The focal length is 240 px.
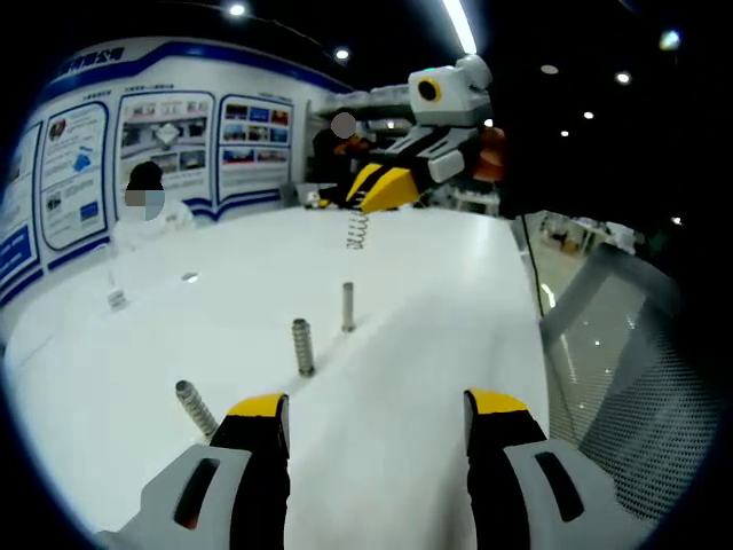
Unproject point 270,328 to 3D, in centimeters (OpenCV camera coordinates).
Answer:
(-12.1, 5.7, 27.3)

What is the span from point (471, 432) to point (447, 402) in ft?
0.395

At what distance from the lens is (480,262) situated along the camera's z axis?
0.536 metres

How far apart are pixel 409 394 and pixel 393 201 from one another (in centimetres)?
16.5

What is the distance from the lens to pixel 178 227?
967 mm

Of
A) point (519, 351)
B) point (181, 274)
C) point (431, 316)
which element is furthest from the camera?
point (181, 274)

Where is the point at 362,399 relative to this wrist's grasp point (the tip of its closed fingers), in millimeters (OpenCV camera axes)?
(-11, 42, 73)

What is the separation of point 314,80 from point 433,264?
3142 millimetres

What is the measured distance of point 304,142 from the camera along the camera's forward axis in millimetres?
2526

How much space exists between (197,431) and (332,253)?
18.00 inches

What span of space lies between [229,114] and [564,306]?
2603 millimetres

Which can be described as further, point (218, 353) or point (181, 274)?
point (181, 274)

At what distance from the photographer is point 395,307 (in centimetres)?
33.4

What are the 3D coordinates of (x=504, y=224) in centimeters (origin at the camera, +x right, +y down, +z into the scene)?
(78.2, -33.4, 124.6)

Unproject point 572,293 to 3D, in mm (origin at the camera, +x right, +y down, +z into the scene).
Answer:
(283, 18, 256)

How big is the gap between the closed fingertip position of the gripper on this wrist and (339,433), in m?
0.073

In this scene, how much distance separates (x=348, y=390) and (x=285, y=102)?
2.943 meters

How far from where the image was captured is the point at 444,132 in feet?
0.672

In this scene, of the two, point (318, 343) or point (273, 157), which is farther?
point (273, 157)

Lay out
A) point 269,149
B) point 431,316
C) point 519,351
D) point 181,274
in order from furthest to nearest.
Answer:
point 269,149 > point 181,274 > point 431,316 > point 519,351

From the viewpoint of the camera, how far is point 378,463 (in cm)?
13.3

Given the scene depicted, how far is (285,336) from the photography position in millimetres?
261

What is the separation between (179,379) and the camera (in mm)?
172

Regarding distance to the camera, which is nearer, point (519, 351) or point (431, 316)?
point (519, 351)

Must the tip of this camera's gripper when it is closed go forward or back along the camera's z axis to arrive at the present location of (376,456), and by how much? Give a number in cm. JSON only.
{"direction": "forward", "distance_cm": 2.3}

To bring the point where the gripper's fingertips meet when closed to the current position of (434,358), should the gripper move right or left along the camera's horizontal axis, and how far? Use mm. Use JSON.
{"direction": "right", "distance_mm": 63}

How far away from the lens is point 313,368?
0.215m
